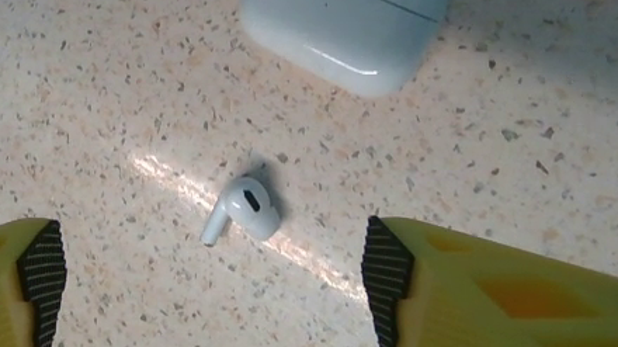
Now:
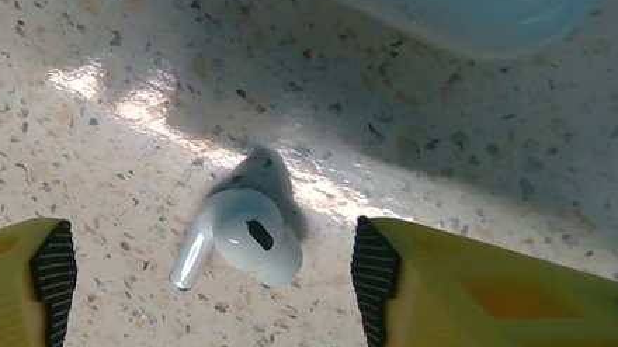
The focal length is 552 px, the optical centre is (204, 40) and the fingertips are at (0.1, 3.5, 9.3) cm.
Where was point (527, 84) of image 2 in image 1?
[405, 118]
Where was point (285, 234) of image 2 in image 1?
[269, 208]
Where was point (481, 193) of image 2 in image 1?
[384, 186]
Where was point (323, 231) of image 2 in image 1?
[295, 211]
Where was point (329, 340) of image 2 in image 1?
[299, 292]
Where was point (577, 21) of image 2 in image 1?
[426, 82]
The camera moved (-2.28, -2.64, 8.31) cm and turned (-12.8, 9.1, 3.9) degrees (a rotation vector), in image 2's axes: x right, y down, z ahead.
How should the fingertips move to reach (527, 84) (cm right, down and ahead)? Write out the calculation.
Same point in image 1: (405, 118)
Lens distortion: small
Corrected for the turn = (405, 118) rotated by (12.8, -9.1, -3.9) degrees = (310, -17)
Disparity in x = 310 − 527 = -217 px
Pixels from centre = 310 − 204 = 106 px
Depth = (focal length × move right − pixels from centre × move ahead) ÷ disparity = (552 × (-2.28) − 106 × 8.31) ÷ (-217) = (-1258.56 − 880.86) ÷ (-217) = -2139.42 ÷ (-217) = 9.9 cm
Right of the camera = (x − centre x) × depth ÷ focal length = (527 − 204) × 9.9 ÷ 552 = 5.8 cm
Down from the camera = (y − centre y) × depth ÷ focal length = (84 − 40) × 9.9 ÷ 552 = 0.8 cm
From the fingertips = (right, down, depth) − fingertips = (5.8, 0.8, 9.9) − (0.1, 3.5, 9.3) = (5.7, -2.7, 0.6) cm
Is that point where the fingertips would close? no
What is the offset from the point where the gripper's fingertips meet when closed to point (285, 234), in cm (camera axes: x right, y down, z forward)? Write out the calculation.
Same point in image 1: (269, 208)
Lens distortion: small
Corrected for the turn = (269, 208) rotated by (12.8, -9.1, -3.9) degrees = (187, 77)
Disparity in y = 77 − 234 = -157 px
Pixels from centre = 77 − 40 = 37 px
Depth = (focal length × move down − pixels from centre × move ahead) ÷ disparity = (552 × (-2.64) − 37 × 8.31) ÷ (-157) = (-1457.28 − 307.47) ÷ (-157) = -1764.75 ÷ (-157) = 11.2 cm
Right of the camera = (x − centre x) × depth ÷ focal length = (285 − 204) × 11.2 ÷ 552 = 1.6 cm
Down from the camera = (y − centre y) × depth ÷ focal length = (234 − 40) × 11.2 ÷ 552 = 3.9 cm
From the fingertips = (right, down, depth) − fingertips = (1.6, 3.9, 11.2) − (0.1, 3.5, 9.3) = (1.5, 0.4, 1.9) cm
Is that point where the fingertips would close? no
